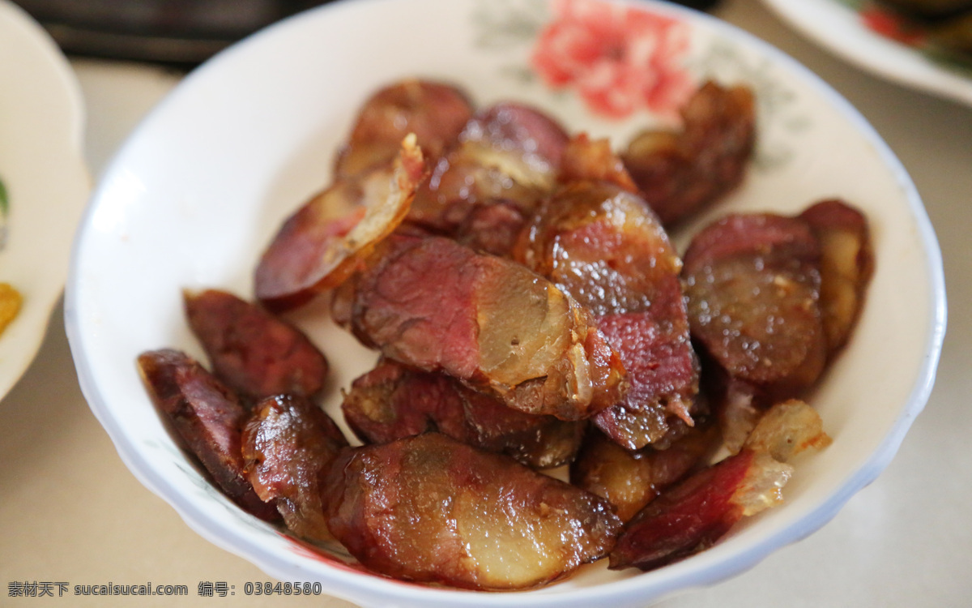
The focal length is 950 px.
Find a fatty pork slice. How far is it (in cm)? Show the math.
Position in the image: (462, 515)
Endpoints: (325, 494), (613, 541)
Apparent span = √((613 - 325)² + (541 - 494)²) = 292 px
Real span ≈ 5.2 cm
Depth = focal length · real span / apparent span = 950 · 5.2 / 292 = 16.9 cm
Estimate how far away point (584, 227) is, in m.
0.19
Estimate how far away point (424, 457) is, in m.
0.17
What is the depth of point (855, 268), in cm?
19.9
